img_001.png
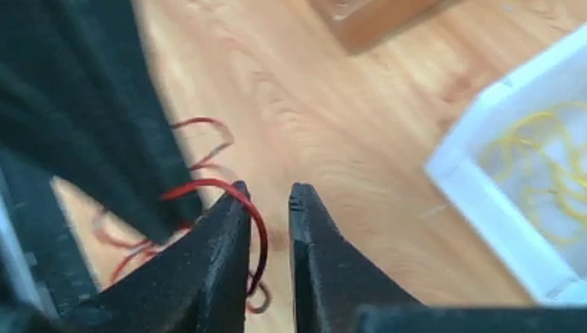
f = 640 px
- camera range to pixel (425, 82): 46 centimetres
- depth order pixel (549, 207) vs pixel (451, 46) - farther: pixel (451, 46)
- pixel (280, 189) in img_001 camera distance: 44 centimetres
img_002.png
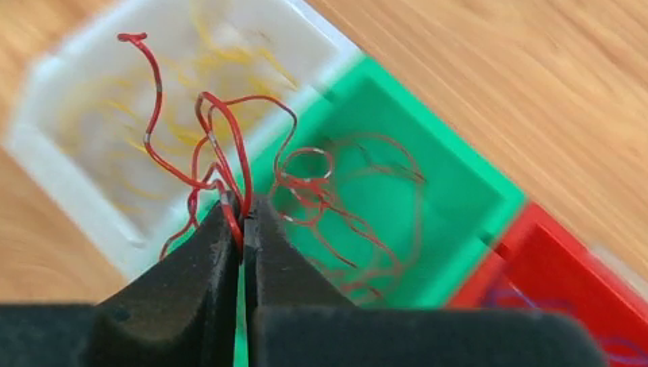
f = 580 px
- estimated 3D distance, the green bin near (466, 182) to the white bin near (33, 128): 25 centimetres
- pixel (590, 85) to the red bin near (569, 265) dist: 18 centimetres
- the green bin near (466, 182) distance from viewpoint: 34 centimetres
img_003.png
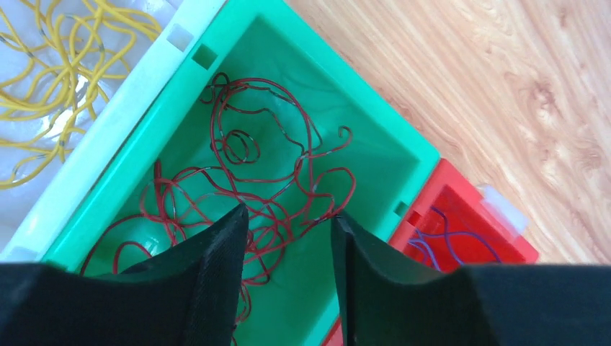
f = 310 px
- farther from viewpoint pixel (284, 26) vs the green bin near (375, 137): the green bin near (375, 137)
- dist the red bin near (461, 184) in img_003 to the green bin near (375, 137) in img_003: 5 centimetres
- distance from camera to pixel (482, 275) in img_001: 40 centimetres
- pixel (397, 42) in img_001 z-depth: 48 centimetres
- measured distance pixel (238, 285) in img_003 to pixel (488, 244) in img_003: 18 centimetres
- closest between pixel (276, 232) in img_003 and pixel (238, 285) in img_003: pixel (238, 285) in img_003
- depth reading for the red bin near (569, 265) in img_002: 33 centimetres
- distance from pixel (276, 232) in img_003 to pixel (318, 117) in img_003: 8 centimetres
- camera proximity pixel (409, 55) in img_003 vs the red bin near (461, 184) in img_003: the red bin near (461, 184) in img_003
